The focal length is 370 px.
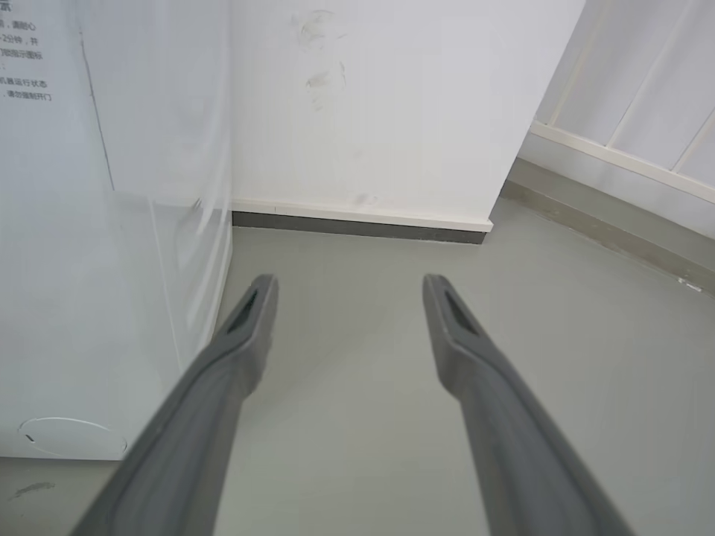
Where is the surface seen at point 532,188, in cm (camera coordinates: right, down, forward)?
(60.5, -27.7, 128.3)

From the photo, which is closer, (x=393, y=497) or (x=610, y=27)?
(x=393, y=497)

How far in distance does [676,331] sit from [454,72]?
0.798 metres

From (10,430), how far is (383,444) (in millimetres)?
467

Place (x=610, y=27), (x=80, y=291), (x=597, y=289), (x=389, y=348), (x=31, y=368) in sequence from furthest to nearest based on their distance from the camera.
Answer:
(x=610, y=27) → (x=597, y=289) → (x=389, y=348) → (x=31, y=368) → (x=80, y=291)

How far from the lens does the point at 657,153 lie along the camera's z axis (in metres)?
1.206

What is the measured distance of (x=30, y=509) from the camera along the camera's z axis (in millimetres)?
407

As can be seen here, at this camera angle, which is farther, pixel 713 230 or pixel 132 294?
pixel 713 230

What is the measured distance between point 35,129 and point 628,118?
154.8 cm

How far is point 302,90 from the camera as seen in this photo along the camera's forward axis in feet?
2.474

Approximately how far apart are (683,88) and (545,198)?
50.0 centimetres

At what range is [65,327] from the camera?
287 mm

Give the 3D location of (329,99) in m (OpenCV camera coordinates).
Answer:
(-0.059, -0.359, 0.771)

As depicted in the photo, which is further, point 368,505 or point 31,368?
point 368,505

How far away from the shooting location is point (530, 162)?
1.472 m

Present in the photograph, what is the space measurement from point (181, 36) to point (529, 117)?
752 mm

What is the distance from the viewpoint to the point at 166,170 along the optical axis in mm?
328

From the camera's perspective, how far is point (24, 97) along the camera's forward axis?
0.591 feet

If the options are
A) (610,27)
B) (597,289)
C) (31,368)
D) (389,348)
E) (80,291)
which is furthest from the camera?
(610,27)

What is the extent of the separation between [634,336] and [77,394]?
103.3 cm

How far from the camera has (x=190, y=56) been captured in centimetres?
38.0

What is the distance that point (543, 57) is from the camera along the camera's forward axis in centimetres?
75.7

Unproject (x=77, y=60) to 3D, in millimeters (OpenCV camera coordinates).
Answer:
(-143, -106, 176)
